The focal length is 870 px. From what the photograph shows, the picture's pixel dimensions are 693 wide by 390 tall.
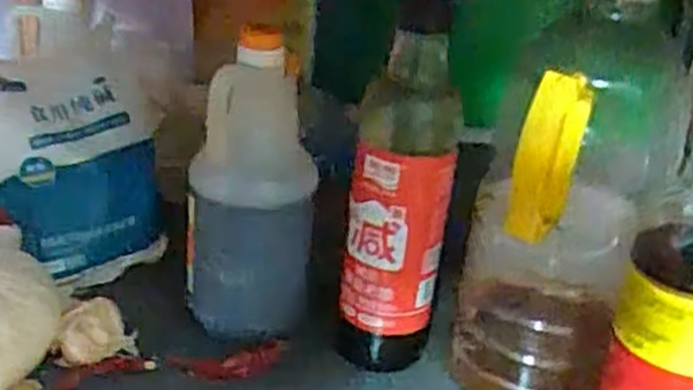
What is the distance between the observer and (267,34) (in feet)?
1.775

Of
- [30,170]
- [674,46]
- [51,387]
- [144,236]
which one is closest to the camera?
[674,46]

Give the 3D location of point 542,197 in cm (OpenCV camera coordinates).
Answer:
(11.4, 0.2, 51.8)

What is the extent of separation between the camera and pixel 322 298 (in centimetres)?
58.6

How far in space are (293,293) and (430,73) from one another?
17.4 cm

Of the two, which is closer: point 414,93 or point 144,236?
point 414,93

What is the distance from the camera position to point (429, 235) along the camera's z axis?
560 mm

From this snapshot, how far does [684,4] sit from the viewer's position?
47.7 centimetres

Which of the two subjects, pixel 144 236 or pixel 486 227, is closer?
pixel 486 227

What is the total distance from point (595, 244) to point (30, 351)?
0.350 meters

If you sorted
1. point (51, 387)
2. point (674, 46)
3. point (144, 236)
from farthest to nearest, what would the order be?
point (144, 236) → point (51, 387) → point (674, 46)

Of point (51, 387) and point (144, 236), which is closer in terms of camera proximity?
point (51, 387)

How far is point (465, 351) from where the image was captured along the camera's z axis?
57.3 centimetres

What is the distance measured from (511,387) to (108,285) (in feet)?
0.981

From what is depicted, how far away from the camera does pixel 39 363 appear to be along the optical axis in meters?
0.536

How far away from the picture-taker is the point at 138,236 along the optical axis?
654mm

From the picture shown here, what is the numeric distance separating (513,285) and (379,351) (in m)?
0.107

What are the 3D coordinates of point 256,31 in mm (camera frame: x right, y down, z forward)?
(-56, -101, 539)

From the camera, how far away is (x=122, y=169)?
25.24 inches

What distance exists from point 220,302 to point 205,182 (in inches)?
3.48

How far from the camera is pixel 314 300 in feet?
1.925

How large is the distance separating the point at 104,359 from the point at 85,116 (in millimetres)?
179

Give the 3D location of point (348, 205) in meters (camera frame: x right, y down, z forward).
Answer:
(0.001, 0.007, 0.557)
